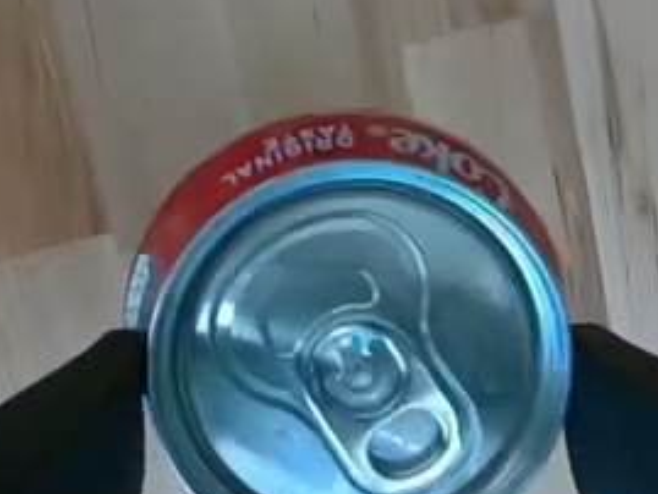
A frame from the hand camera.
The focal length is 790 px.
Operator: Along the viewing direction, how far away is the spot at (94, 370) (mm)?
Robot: The spot at (94, 370) appears at a camera distance of 90 mm.
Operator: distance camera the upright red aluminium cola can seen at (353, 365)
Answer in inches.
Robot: The upright red aluminium cola can seen at (353, 365) appears at a camera distance of 4.0 in.
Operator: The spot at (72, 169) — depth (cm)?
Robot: The camera sees the spot at (72, 169) at a depth of 21.3 cm.
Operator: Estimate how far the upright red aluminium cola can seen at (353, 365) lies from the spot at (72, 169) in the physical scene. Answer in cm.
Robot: The straight-line distance between the spot at (72, 169) and the upright red aluminium cola can seen at (353, 365) is 13.8 cm.
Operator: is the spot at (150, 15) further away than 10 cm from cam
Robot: yes
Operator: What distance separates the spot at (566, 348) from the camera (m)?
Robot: The spot at (566, 348) appears at a camera distance of 0.102 m.
